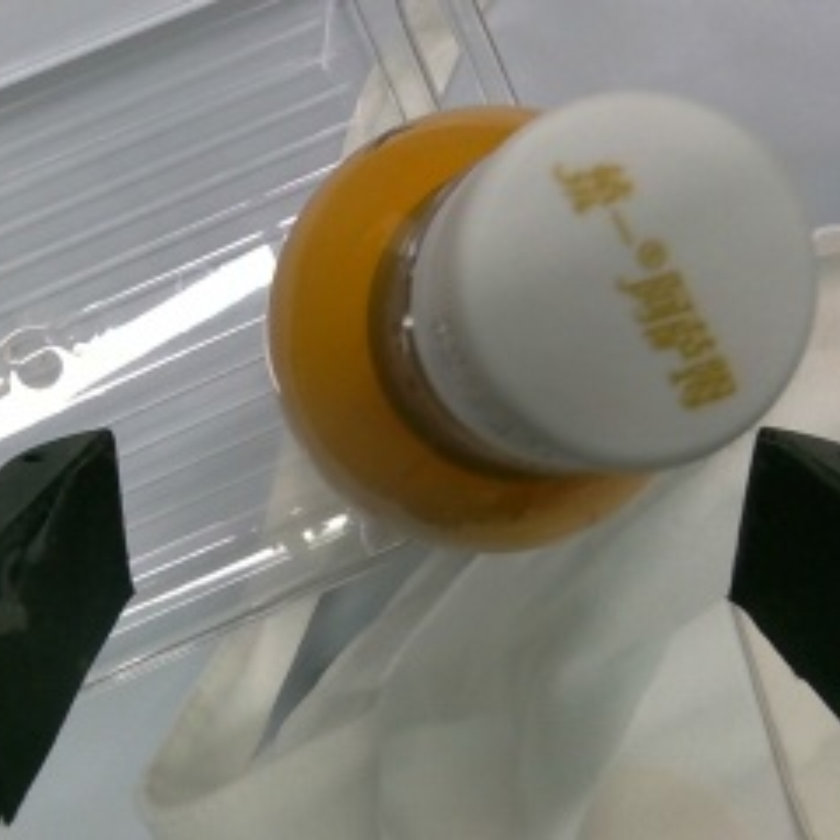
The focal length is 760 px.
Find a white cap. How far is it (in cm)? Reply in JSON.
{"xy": [614, 285], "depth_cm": 7.2}
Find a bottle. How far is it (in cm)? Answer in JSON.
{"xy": [547, 285], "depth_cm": 7.2}
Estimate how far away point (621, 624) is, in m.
0.17
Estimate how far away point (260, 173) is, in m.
0.22
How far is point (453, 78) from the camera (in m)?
0.23
